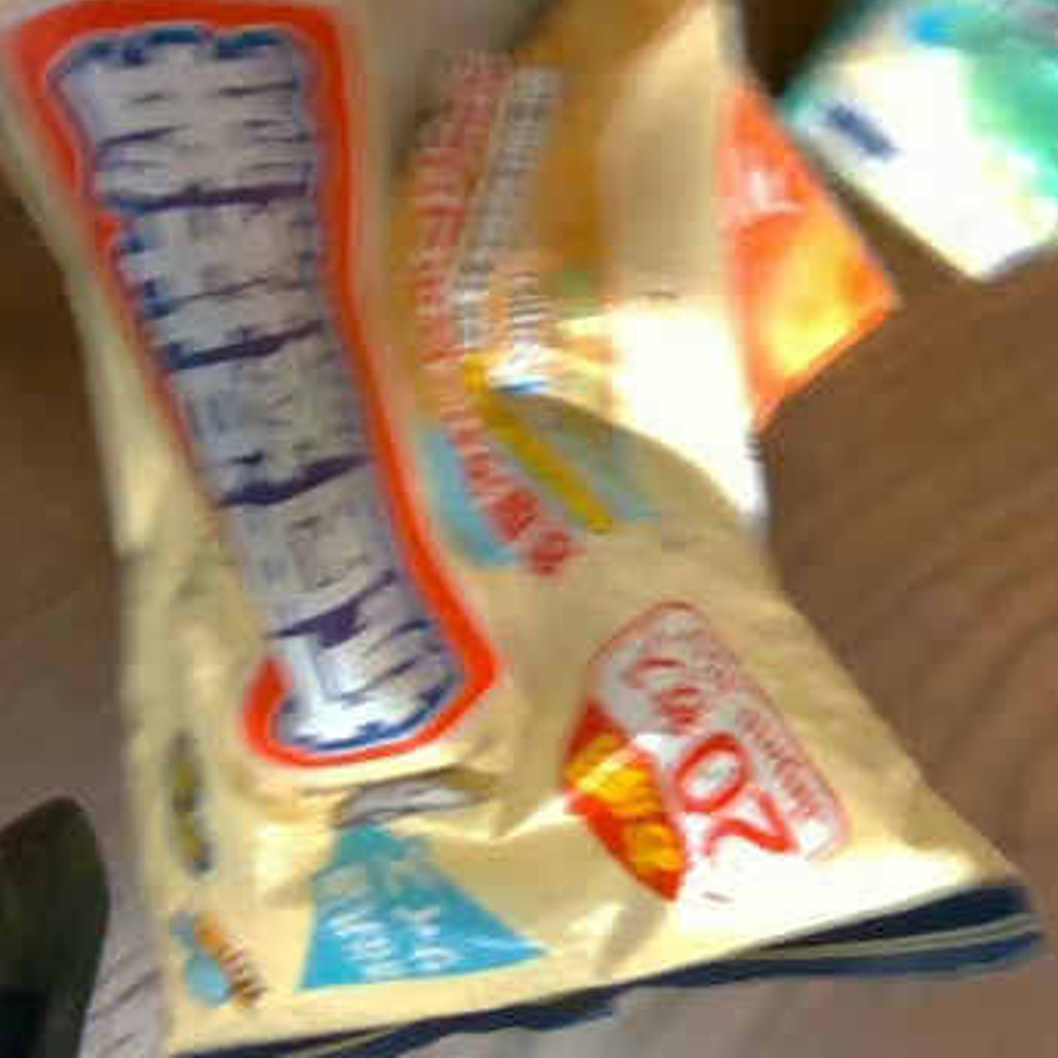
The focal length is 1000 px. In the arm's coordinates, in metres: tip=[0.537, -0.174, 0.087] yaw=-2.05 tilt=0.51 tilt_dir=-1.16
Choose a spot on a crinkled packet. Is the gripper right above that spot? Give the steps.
Crinkled packet: pixel (530, 782)
Spot straight below the gripper: (477, 747)
Offset right in the image ~ 0.008 m
Offset up in the image ~ -0.006 m
Image right, in the arm's axes = (cos(yaw), sin(yaw)) = (cos(-2.05), sin(-2.05)) = (-0.461, -0.887)
Image up, in the arm's axes = (-sin(yaw), cos(yaw)) = (0.887, -0.461)
Move = offset right * image right + offset up * image up = 0.008 * (-0.461, -0.887) + (-0.006) * (0.887, -0.461) = (-0.009, -0.004) m
Target = tip + move = (0.537, -0.174) + (-0.009, -0.004) = (0.528, -0.178) m
Length of the move = sqrt((-0.009)**2 + (-0.004)**2) = 0.010 m
Lined up (within 0.02 m)? 0.010 < 0.02, so yes
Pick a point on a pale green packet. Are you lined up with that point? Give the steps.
Pale green packet: pixel (979, 93)
Spot straight below the gripper: (477, 747)
Offset right in the image ~ 0.091 m
Offset up in the image ~ 0.102 m
Image right, in the arm's axes = (cos(yaw), sin(yaw)) = (cos(-2.05), sin(-2.05)) = (-0.461, -0.887)
Image up, in the arm's axes = (-sin(yaw), cos(yaw)) = (0.887, -0.461)
Move = offset right * image right + offset up * image up = 0.091 * (-0.461, -0.887) + 0.102 * (0.887, -0.461) = (0.049, -0.128) m
Target = tip + move = (0.537, -0.174) + (0.049, -0.128) = (0.586, -0.302) m
Length of the move = sqrt(0.049**2 + (-0.128)**2) = 0.137 m
Lined up (within 0.02 m)? 0.137 >= 0.02, so no
